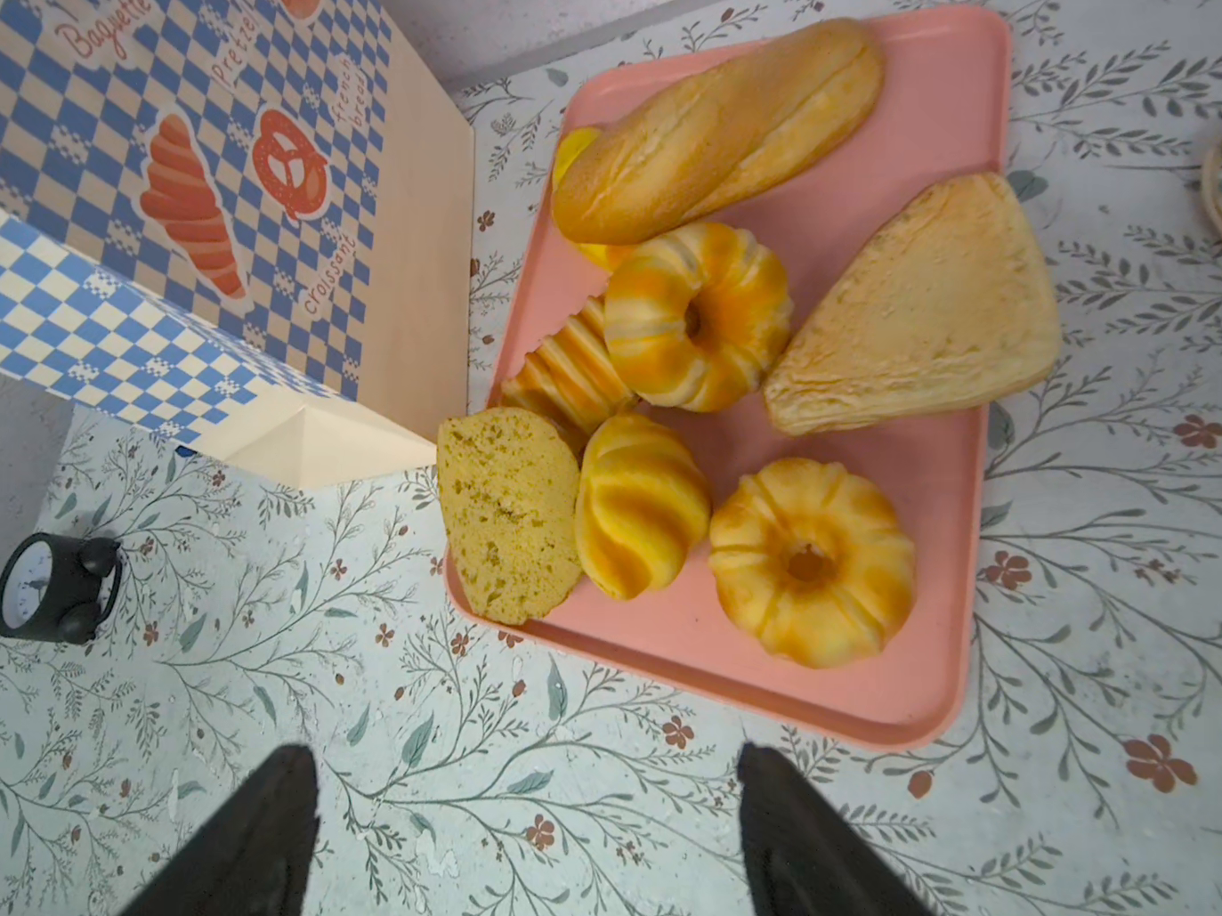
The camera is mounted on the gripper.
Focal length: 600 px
Would a right-to-left scan of this photo reach the triangular sandwich at (918, 309) before the green-speckled slice at (508, 512)? Answer in JSON.
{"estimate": "yes"}

Calling sorted(objects, key=lambda o: o.y) on pixel coordinates with y pointing down, which is first, the ridged roll at (641, 504) or the long loaf at (715, 130)? Answer in JSON.
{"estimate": "the long loaf"}

Counting sideways only, which of the green-speckled slice at (508, 512) or the triangular sandwich at (918, 309) sits farther from the left side of the frame? Answer in JSON.
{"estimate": "the triangular sandwich"}

